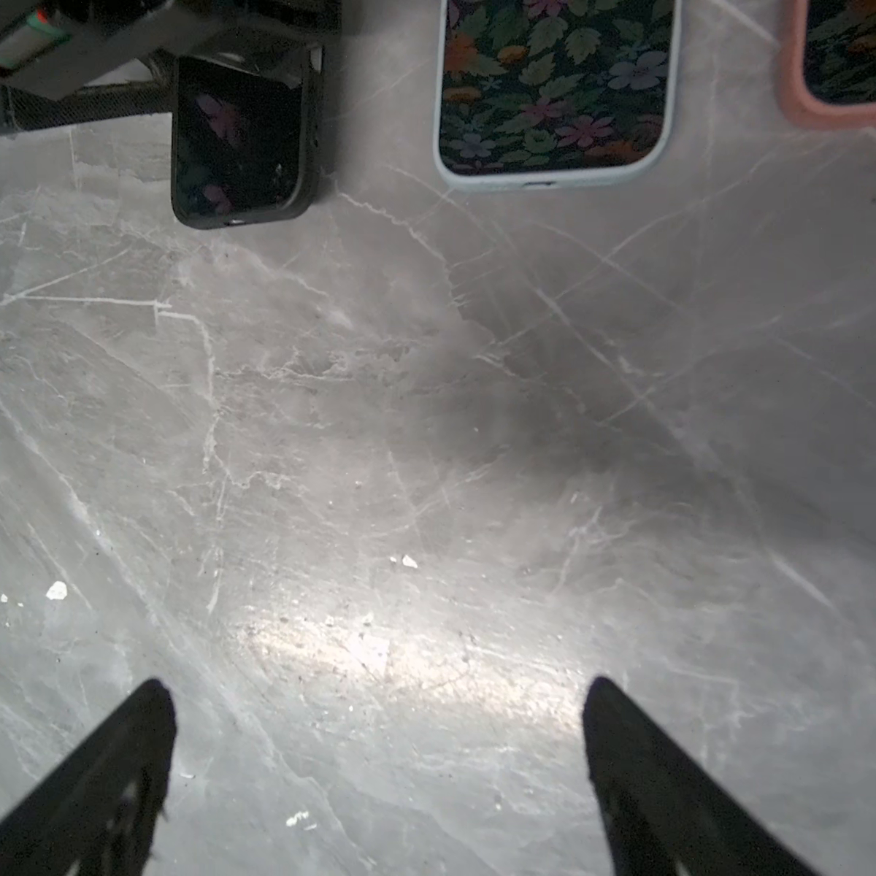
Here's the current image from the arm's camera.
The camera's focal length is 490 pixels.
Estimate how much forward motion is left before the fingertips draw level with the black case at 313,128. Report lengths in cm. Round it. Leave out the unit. 14
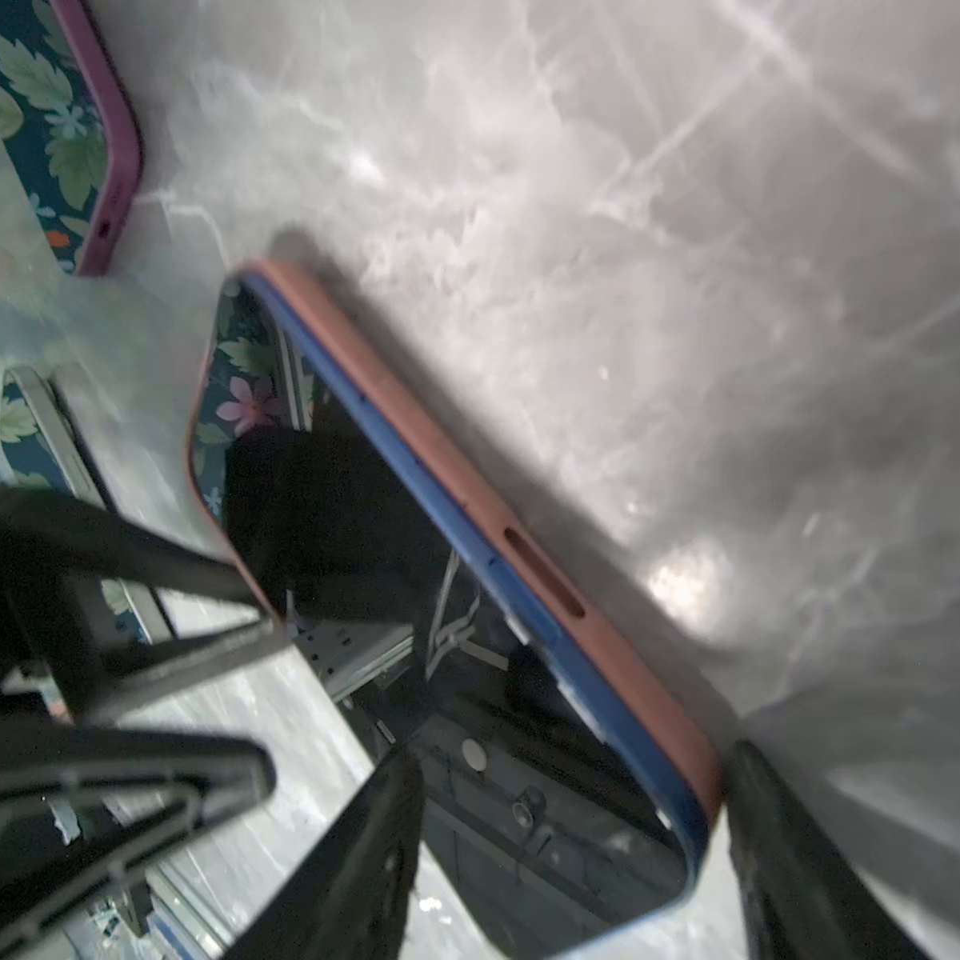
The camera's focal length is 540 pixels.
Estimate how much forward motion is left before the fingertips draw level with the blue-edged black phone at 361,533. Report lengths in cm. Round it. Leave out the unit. 4
